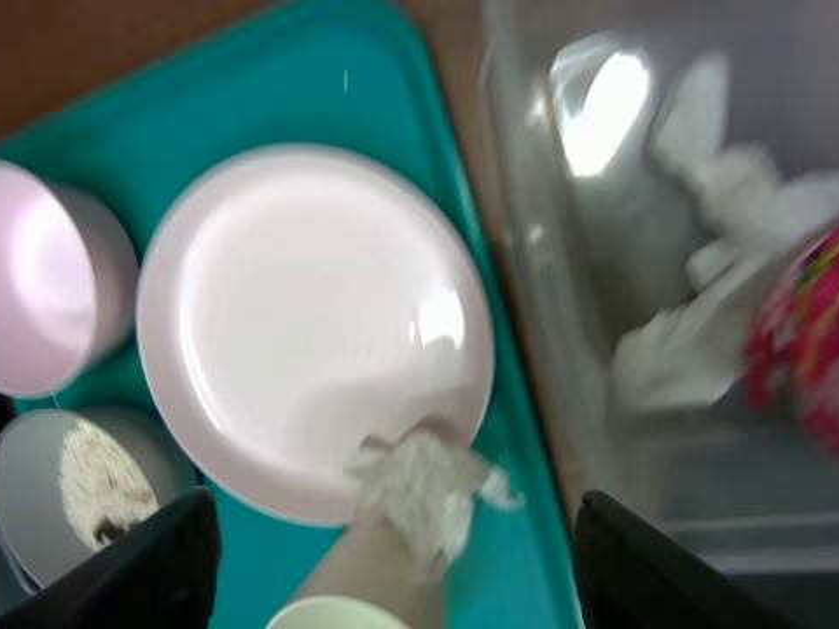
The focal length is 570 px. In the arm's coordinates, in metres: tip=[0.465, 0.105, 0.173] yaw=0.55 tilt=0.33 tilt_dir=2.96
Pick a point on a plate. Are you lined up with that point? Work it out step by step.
Plate: pixel (315, 320)
Going straight down, the gripper lands at: (487, 319)
Offset right in the picture ≈ -0.088 m
Offset up in the picture ≈ -0.010 m
Picture right, in the arm's axes = (cos(yaw), sin(yaw)) = (cos(0.55), sin(0.55)) = (0.853, 0.523)
Picture up, in the arm's axes = (-sin(yaw), cos(yaw)) = (-0.523, 0.853)
Move = offset right × picture right + offset up × picture up = -0.088 × (0.853, 0.523) + (-0.010) × (-0.523, 0.853) = (-0.070, -0.055) m
Target = tip + move = (0.465, 0.105) + (-0.070, -0.055) = (0.395, 0.050) m
Distance to move = √((-0.070)² + (-0.055)²) = 0.089 m
Lined up (within 0.02 m)? 0.089 ≥ 0.02, so no
